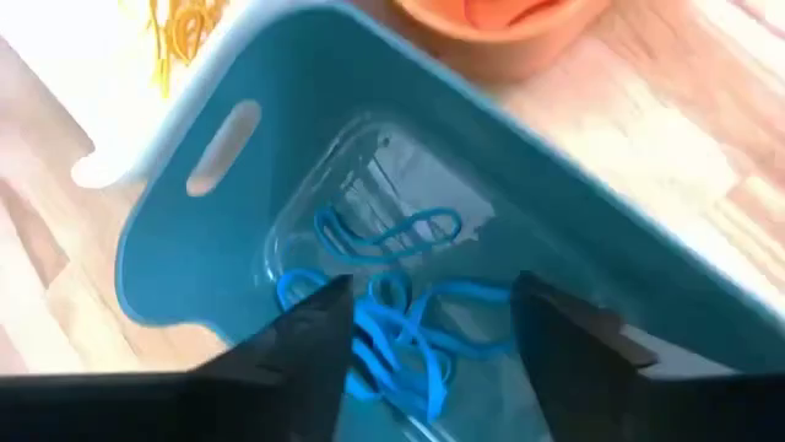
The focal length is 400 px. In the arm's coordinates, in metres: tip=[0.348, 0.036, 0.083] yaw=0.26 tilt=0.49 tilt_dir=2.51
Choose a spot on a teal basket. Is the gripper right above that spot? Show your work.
Teal basket: pixel (380, 140)
Spot straight below the gripper: (481, 262)
Offset right in the image ~ -0.052 m
Offset up in the image ~ 0.062 m
Image right, in the arm's axes = (cos(yaw), sin(yaw)) = (cos(0.26), sin(0.26)) = (0.966, 0.257)
Image up, in the arm's axes = (-sin(yaw), cos(yaw)) = (-0.257, 0.966)
Move = offset right * image right + offset up * image up = -0.052 * (0.966, 0.257) + 0.062 * (-0.257, 0.966) = (-0.066, 0.047) m
Target = tip + move = (0.348, 0.036) + (-0.066, 0.047) = (0.282, 0.083) m
Distance to move = sqrt((-0.066)**2 + 0.047**2) = 0.081 m
Lined up (within 0.02 m)? 0.081 >= 0.02, so no
